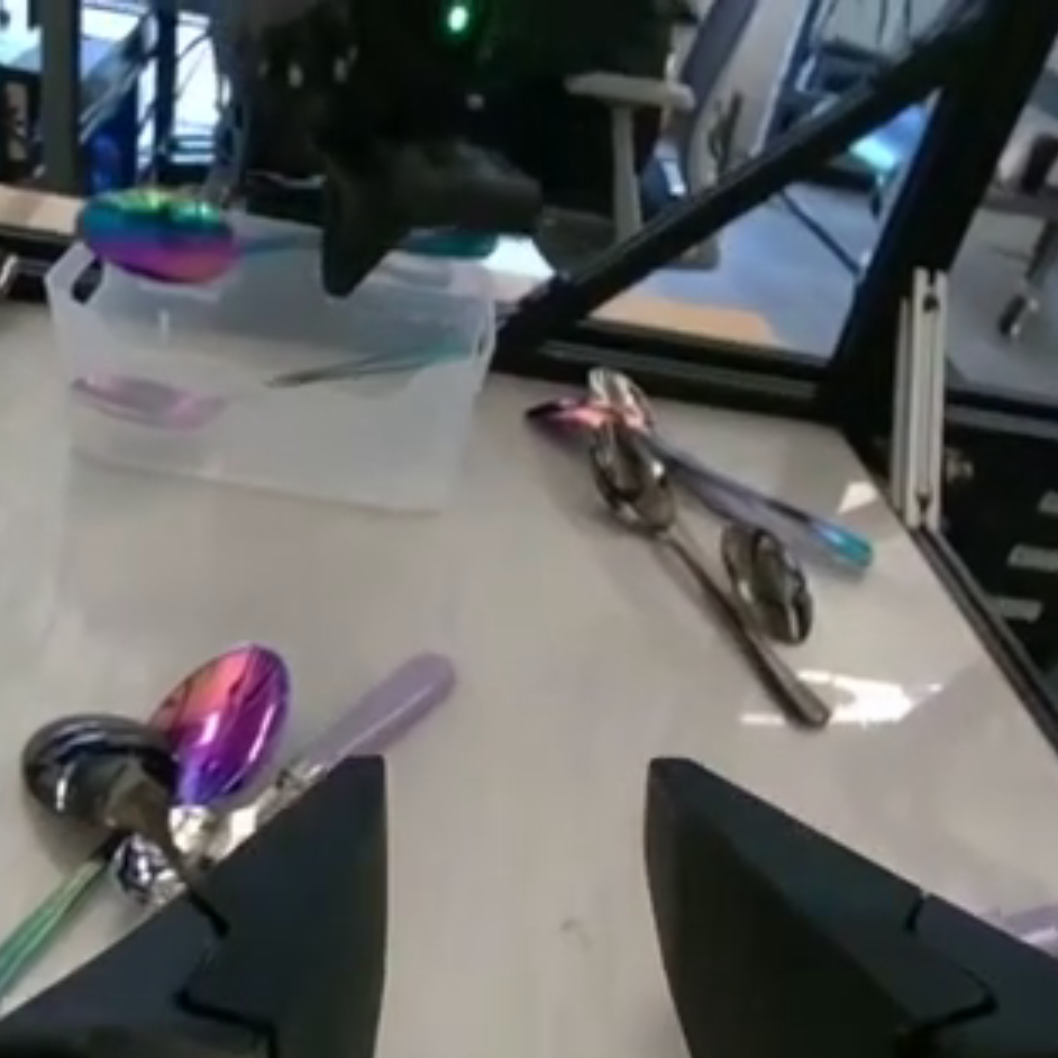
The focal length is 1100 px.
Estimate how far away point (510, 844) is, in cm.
37.3
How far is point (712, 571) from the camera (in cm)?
53.0
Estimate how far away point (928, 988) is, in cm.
6.2
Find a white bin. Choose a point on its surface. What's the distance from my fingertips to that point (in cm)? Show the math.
Where the fingertips would meet: pixel (519, 808), depth ≈ 11.0 cm
White bin: pixel (173, 352), depth ≈ 47.9 cm
Forward = object depth − fingertip depth = 47.9 − 11.0 = 36.9 cm
Right of the fingertips ≈ -11.8 cm
Down from the fingertips ≈ -13.5 cm
Distance = √(forward² + right² + down²) = √(36.9² + (-11.8)² + (-13.5)²) = 41.0 cm
